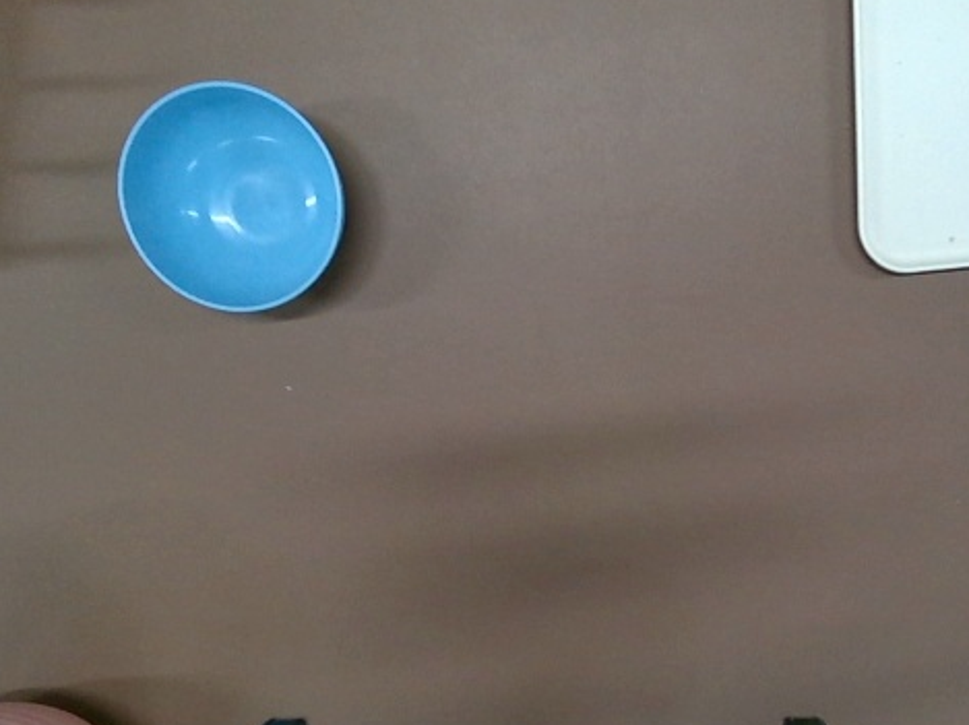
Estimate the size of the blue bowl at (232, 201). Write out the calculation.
Actual size ~ 13.4 cm
Opposite edges: (154, 272), (306, 120)
Size in pixels = sqrt((306 - 154)**2 + (272 - 120)**2) = 215 px
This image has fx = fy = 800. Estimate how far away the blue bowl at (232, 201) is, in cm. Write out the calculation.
Distance from the camera = focal length * actual size / size in pixels = 800 * 13.4 / 215 = 49.9 cm
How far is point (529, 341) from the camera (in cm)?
55.5
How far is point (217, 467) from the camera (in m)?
0.571
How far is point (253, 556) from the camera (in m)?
0.587
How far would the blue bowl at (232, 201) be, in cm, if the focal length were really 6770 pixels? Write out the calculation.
Distance from the camera = focal length * actual size / size in pixels = 6770 * 13.4 / 215 = 421.9 cm
